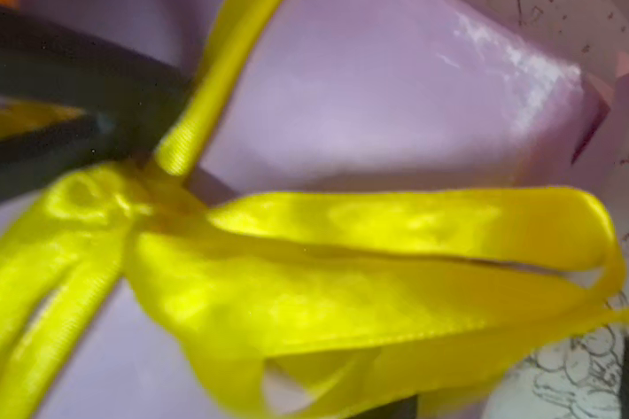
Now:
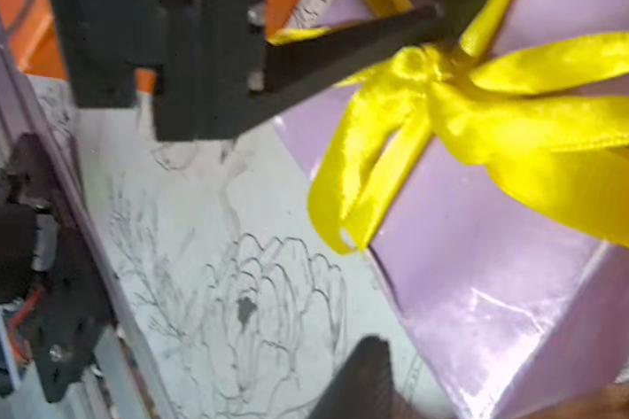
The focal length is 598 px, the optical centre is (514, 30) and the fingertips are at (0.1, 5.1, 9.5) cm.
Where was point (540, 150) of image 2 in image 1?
[314, 343]
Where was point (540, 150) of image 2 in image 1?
[314, 343]
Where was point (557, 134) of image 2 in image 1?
[342, 319]
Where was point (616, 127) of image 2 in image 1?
[426, 309]
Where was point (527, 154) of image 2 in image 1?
[292, 348]
